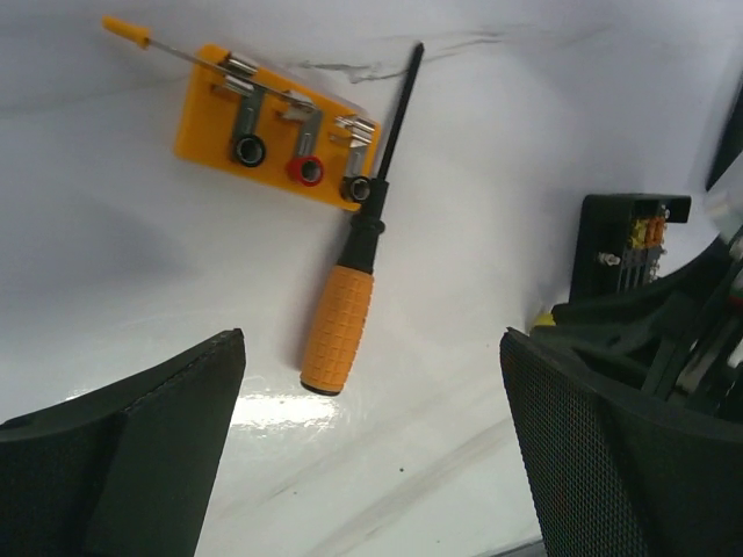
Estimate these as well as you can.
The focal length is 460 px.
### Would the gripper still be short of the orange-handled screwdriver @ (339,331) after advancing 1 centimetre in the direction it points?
Yes.

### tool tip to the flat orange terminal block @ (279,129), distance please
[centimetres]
Measured from the fingertips, the flat orange terminal block @ (279,129) is 8.3 centimetres away.

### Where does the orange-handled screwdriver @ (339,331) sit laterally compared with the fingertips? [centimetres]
Measured left/right from the fingertips, the orange-handled screwdriver @ (339,331) sits 0.7 centimetres left.

